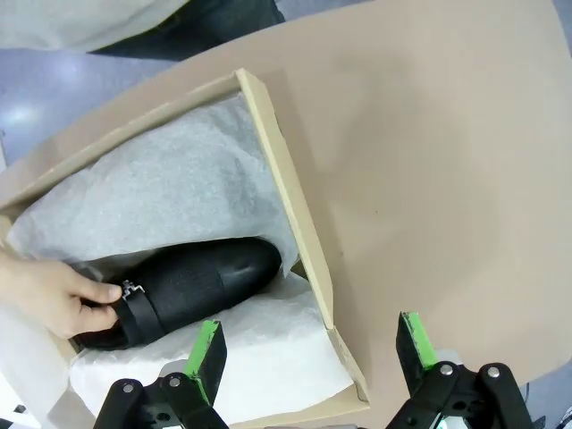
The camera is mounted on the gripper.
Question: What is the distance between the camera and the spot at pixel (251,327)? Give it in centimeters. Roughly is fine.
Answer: 27

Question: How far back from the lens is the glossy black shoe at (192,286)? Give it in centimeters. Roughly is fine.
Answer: 28

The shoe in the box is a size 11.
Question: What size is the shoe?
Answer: size 11

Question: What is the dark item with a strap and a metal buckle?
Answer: a black shoe

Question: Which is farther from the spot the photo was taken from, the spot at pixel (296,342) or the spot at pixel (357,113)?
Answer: spot at pixel (357,113)

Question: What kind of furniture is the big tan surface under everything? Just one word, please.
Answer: table

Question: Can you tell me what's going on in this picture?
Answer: A person's hand holds a black shoe in an open cardboard box lined with tissue paper, with two black gripper fingers with green tips in the foreground.

